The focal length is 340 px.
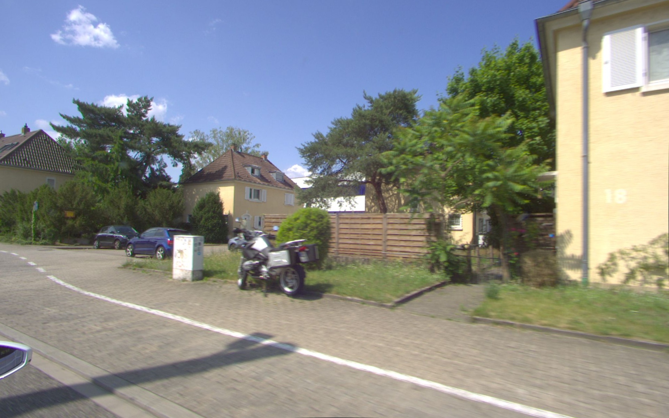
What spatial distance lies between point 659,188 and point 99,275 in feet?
44.5

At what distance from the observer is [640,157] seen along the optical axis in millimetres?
7436

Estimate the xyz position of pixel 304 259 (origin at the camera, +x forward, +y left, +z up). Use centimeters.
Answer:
(674, 59, -83)

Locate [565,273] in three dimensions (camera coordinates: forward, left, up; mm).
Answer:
(8090, -5453, -1334)

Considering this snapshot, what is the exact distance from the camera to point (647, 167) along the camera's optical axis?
7.36 meters

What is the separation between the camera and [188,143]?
3572cm

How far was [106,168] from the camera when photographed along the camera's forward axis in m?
31.0

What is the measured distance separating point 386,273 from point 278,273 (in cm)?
327

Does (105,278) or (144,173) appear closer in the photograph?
(105,278)

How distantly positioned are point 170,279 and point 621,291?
10.3 m

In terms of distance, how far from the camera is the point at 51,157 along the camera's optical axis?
108ft

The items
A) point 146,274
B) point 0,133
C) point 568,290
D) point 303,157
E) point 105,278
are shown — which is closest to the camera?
point 568,290

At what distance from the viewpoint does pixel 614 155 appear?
7.69 meters

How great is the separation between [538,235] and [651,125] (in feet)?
10.3

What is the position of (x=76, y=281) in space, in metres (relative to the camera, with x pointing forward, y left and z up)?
(8.39, 6.33, -1.56)

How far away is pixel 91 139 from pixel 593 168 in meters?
40.9

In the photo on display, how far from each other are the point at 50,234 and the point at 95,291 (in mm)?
20467

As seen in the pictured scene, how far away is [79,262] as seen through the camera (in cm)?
1266

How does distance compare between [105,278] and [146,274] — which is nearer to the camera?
[105,278]

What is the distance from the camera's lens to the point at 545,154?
569 inches

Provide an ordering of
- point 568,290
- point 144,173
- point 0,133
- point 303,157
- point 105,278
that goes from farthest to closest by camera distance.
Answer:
point 0,133 > point 144,173 > point 303,157 > point 105,278 > point 568,290

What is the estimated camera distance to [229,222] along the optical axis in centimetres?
3556

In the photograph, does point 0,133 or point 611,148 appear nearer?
point 611,148
